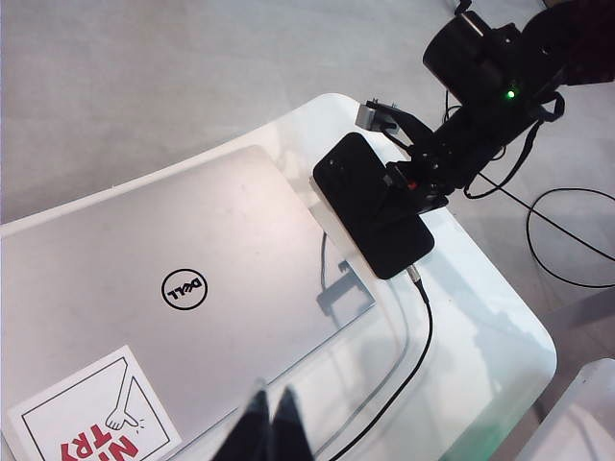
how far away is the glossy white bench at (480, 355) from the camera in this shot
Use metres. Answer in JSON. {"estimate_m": 0.501}
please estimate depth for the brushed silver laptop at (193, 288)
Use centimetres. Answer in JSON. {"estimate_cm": 40.5}
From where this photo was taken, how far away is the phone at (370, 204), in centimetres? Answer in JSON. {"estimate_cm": 49.6}
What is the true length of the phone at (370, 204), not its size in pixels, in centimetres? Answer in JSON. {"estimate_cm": 16.4}
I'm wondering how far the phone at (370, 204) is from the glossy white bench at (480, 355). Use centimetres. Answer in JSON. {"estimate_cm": 21.5}
